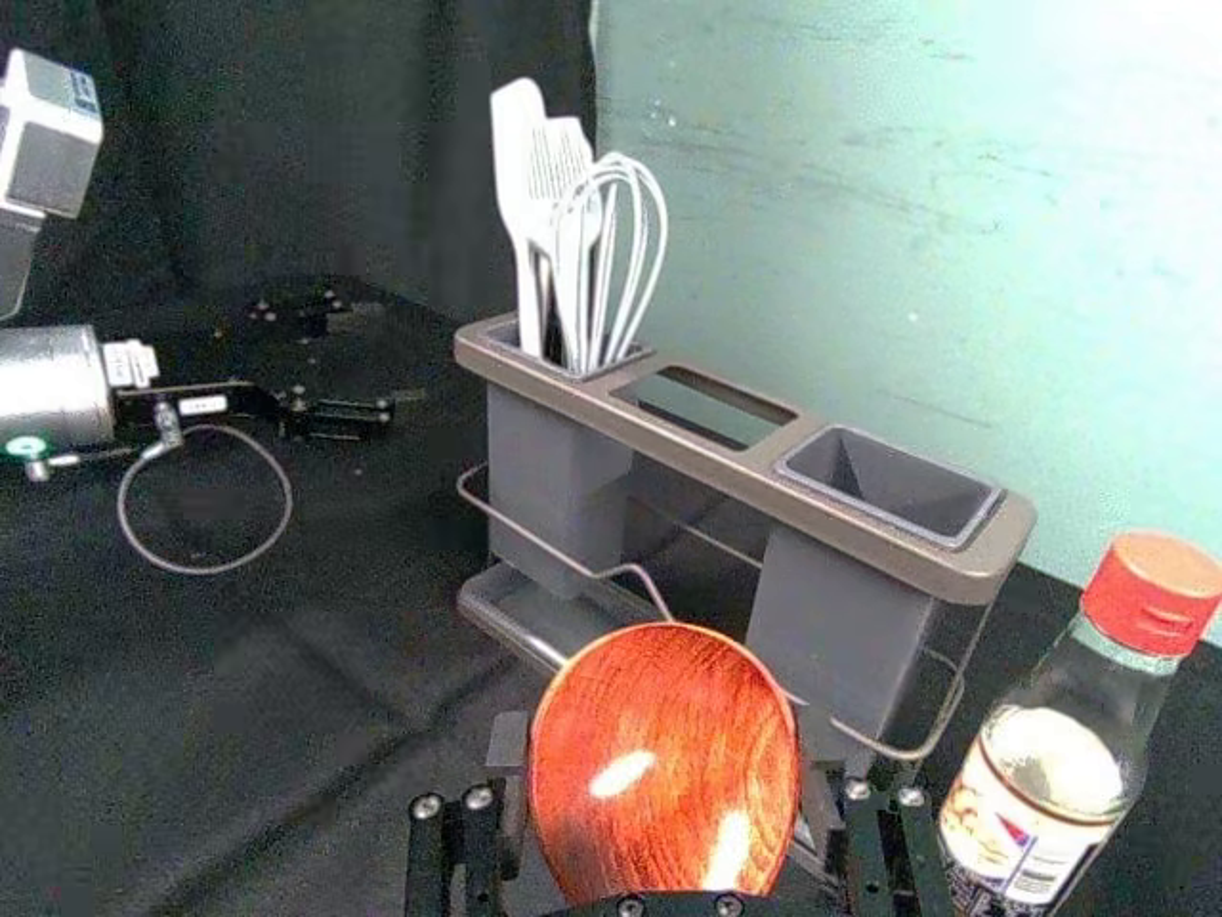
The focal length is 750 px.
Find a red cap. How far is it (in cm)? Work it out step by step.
Pixel: (1152, 597)
Endpoints: (1126, 644), (1181, 541)
Size in the image = √((1181 − 1126)² + (644 − 541)²) = 117 px
Physical size ≈ 3.3 cm
Distance = focal length × physical size / size in the image = 750 × 3.3 / 117 = 21.2 cm
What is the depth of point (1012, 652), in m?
0.420
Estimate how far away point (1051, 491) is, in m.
0.747
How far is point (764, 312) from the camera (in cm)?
87.3
